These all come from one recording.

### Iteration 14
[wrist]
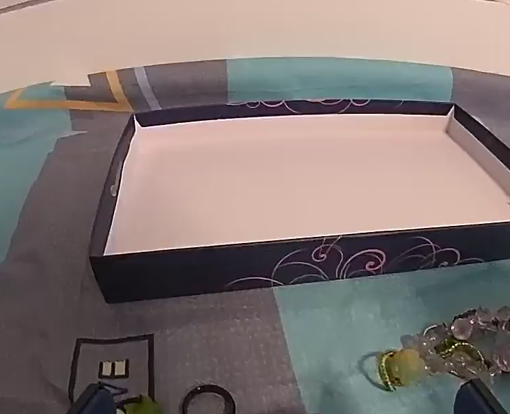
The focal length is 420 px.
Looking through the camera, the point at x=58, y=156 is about 0.346 m away.
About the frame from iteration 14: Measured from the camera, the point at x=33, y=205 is 0.289 m away.

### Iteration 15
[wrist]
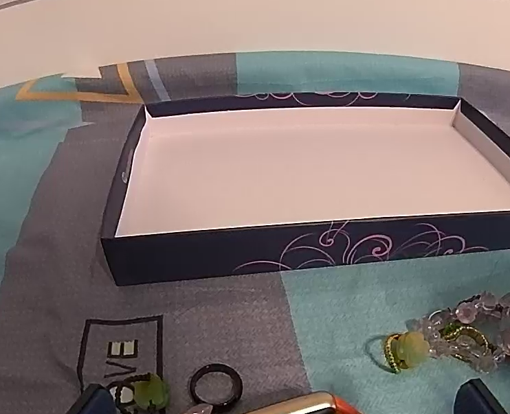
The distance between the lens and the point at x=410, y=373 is 0.168 m.
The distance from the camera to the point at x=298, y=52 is 0.431 m.
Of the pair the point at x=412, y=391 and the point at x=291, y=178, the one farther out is the point at x=291, y=178.

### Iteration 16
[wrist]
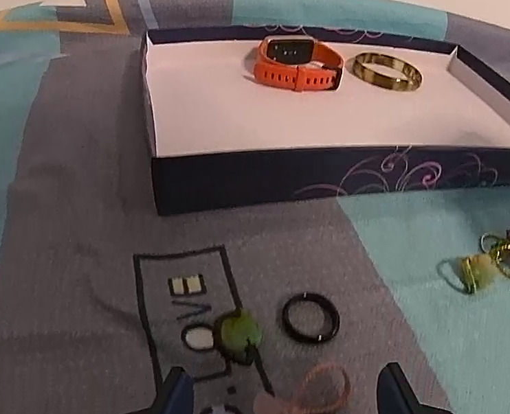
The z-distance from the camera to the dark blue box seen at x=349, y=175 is 0.204 m.
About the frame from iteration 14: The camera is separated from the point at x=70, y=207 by 0.283 m.
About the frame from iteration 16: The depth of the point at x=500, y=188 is 0.240 m.
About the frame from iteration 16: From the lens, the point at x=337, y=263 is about 0.181 m away.
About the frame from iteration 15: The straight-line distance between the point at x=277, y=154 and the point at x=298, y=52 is 0.166 m.
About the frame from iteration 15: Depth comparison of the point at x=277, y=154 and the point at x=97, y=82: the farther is the point at x=97, y=82.
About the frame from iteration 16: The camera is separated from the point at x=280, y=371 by 0.140 m.
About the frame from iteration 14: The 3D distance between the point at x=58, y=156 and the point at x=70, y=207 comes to 0.089 m.
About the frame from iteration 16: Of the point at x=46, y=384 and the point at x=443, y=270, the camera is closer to the point at x=46, y=384.
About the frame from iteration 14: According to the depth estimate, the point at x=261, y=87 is 0.422 m from the camera.
